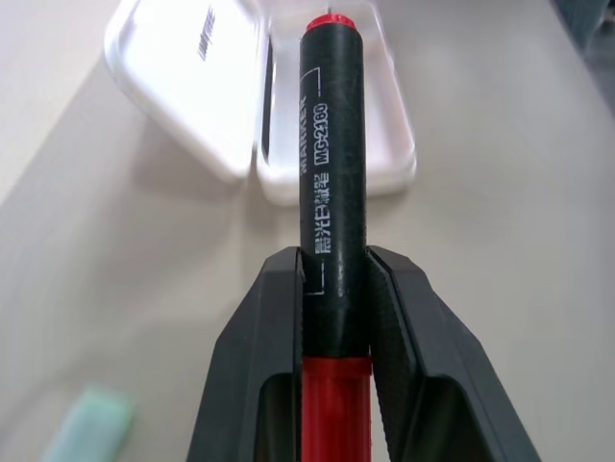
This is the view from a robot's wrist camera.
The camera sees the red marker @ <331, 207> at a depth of 95 millimeters.
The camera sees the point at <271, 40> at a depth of 297 millimeters.
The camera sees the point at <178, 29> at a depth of 197 millimeters.
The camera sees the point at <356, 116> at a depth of 101 millimeters.
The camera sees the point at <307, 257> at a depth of 94 millimeters.
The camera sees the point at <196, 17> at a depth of 219 millimeters.
